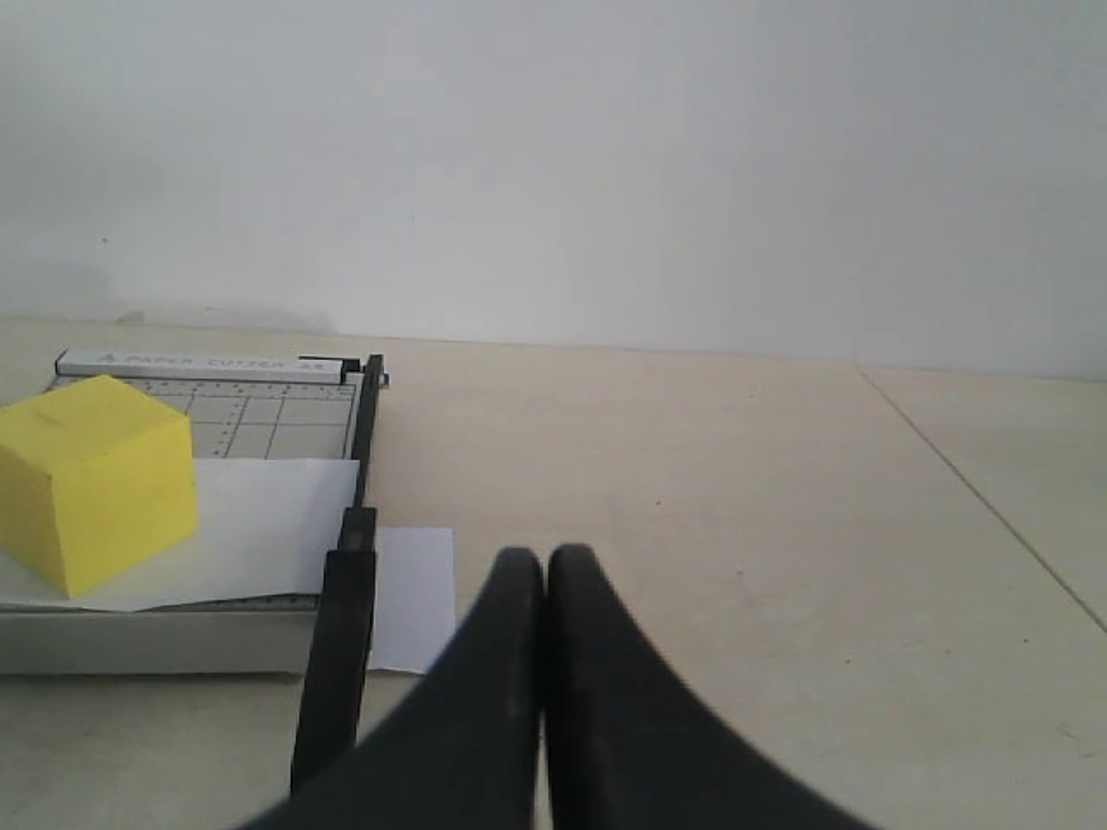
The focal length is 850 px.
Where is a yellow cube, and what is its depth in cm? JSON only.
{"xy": [97, 481], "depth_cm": 34.2}
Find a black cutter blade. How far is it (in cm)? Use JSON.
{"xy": [341, 623], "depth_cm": 31.6}
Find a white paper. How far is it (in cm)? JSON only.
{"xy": [262, 528], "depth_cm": 39.9}
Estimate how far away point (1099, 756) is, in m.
0.38
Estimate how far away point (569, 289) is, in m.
0.68
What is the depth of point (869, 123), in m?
0.63
